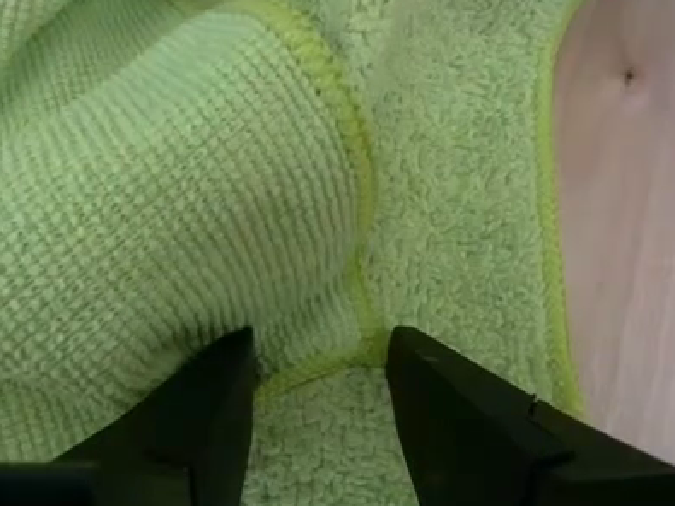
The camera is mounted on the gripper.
How far from the surface at (202,183) is the surface at (518,135)?
7.2 centimetres
The surface at (663,394) is how far from the surface at (216,503)?
9.3 centimetres
Please report the distance between the lens and the surface at (202,183).
8.3 centimetres
I'd like to know which is nearer the camera: the surface at (361,334) or the surface at (216,503).
the surface at (216,503)
What's the range from the camera to the surface at (457,146)?
12.0 centimetres
6.5 centimetres — is the surface at (631,361) closer than that to the camera?
nope
Estimate the distance between the camera and the surface at (518,135).
12.3 centimetres
How far away from the viewer does the surface at (663,394) sit?
11.6 centimetres
